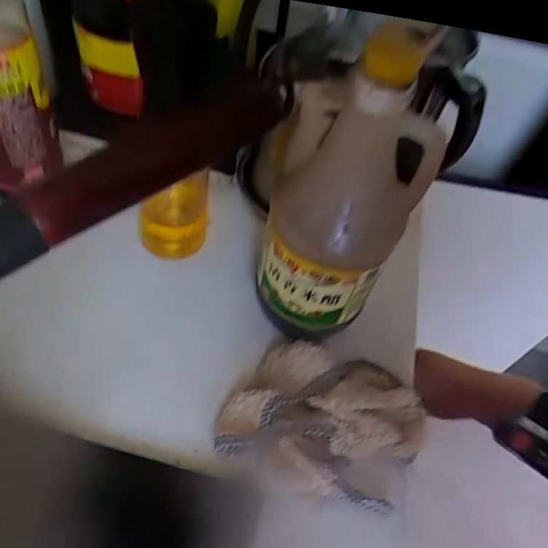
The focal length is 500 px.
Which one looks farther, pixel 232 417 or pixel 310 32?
pixel 310 32

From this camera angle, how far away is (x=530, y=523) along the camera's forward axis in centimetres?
106.2

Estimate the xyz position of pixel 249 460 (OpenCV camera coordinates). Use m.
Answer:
(-0.016, 0.123, 0.330)

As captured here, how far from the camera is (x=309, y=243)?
30.3 centimetres

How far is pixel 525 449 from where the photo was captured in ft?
1.363

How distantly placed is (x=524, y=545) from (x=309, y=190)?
1.094 metres

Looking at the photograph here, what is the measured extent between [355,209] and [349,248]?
0.024 meters

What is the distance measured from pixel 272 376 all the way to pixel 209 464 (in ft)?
0.243

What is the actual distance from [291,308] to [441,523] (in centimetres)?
89.0

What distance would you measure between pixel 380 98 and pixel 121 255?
0.251m

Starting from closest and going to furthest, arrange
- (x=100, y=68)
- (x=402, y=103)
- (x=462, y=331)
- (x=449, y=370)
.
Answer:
(x=402, y=103), (x=100, y=68), (x=449, y=370), (x=462, y=331)

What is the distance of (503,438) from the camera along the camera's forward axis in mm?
424

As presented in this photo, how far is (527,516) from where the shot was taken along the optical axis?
106.7 centimetres

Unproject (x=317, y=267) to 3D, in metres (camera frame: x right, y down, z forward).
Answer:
(0.027, -0.004, 0.310)

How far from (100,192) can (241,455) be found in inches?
7.56

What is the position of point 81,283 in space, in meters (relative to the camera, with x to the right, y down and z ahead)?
(-0.162, 0.008, 0.422)

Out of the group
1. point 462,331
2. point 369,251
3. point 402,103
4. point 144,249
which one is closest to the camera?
point 402,103

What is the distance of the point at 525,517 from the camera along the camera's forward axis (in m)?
1.065

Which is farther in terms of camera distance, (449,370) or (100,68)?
(449,370)

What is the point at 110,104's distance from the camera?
19.40 inches

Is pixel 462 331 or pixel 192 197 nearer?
pixel 192 197

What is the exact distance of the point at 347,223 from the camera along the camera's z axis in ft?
0.950

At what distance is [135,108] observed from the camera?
0.461 meters
